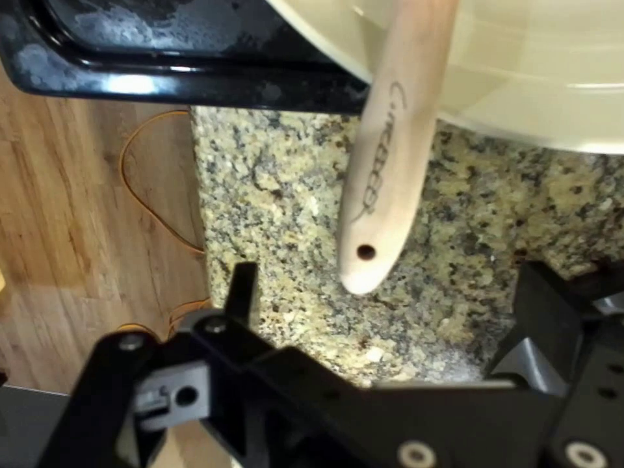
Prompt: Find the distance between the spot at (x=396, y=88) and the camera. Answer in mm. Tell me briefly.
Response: The spot at (x=396, y=88) has a depth from the camera of 126 millimeters.

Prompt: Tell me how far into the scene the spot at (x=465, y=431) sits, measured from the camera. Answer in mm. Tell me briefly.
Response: The spot at (x=465, y=431) lies at roughly 85 millimeters from the camera.

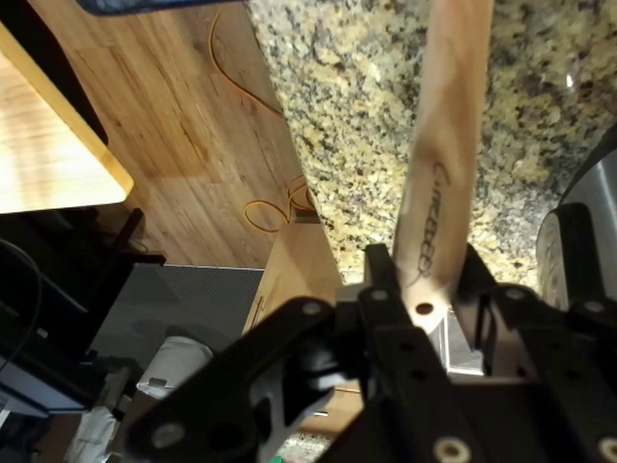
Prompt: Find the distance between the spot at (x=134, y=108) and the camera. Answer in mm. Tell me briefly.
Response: The spot at (x=134, y=108) has a depth from the camera of 1672 millimeters.

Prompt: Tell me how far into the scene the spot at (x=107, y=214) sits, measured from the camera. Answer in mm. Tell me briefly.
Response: The spot at (x=107, y=214) lies at roughly 2234 millimeters from the camera.

